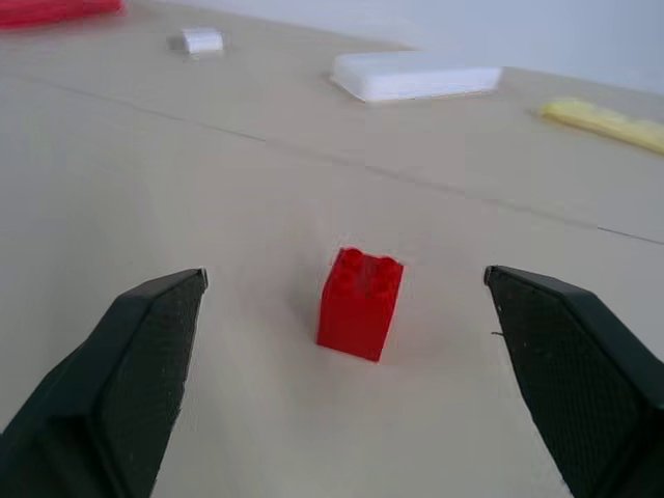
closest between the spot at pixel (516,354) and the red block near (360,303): the spot at pixel (516,354)
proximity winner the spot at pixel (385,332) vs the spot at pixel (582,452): the spot at pixel (582,452)
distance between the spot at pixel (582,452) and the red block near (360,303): 0.101m
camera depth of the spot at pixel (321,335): 0.180m
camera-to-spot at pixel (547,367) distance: 0.076m
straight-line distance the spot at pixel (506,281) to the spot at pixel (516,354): 0.016m
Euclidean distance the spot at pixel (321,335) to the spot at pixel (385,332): 0.029m
